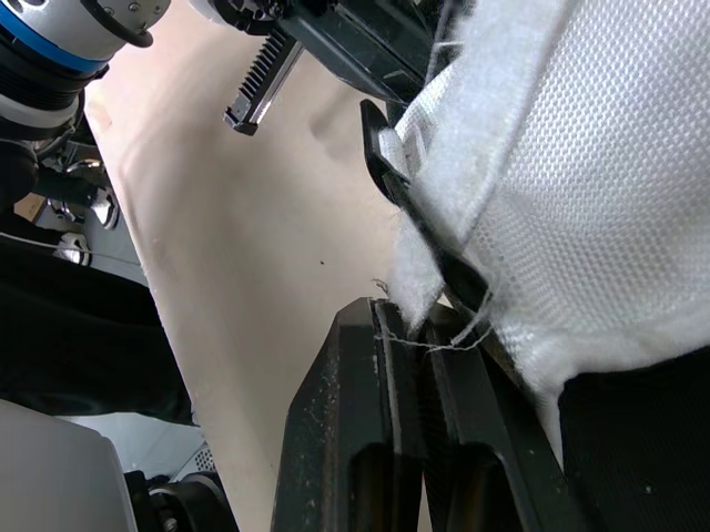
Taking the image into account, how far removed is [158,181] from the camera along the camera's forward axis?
0.293m

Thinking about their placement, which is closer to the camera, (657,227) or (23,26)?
(657,227)

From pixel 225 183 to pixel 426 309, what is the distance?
20.2 centimetres

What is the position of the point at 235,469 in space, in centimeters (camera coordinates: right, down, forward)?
(-5.1, 8.5, 18.5)

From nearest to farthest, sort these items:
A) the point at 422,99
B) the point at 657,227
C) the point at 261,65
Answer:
the point at 657,227, the point at 422,99, the point at 261,65

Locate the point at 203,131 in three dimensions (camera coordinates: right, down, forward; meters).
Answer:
(-0.095, -0.088, 0.273)

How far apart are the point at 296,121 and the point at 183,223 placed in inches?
3.82

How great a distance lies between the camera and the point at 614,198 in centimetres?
6.3

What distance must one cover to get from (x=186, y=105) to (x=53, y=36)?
11.0 centimetres

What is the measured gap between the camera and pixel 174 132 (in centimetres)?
29.5

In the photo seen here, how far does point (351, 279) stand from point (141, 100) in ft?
0.885

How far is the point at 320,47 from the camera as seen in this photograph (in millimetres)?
129

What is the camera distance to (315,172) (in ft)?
0.672

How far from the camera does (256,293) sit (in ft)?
0.677

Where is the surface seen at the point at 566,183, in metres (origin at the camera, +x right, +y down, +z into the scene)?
(0.032, -0.013, 0.065)

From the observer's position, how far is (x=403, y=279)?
0.076m

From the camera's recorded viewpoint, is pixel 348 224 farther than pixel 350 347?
Yes

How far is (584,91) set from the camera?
6.3 cm

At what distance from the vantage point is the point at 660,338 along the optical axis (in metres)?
0.063

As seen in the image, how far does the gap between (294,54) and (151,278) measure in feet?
0.548

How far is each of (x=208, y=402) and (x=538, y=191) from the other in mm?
187

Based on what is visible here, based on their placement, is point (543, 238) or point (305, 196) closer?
point (543, 238)

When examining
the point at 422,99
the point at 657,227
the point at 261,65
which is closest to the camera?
the point at 657,227
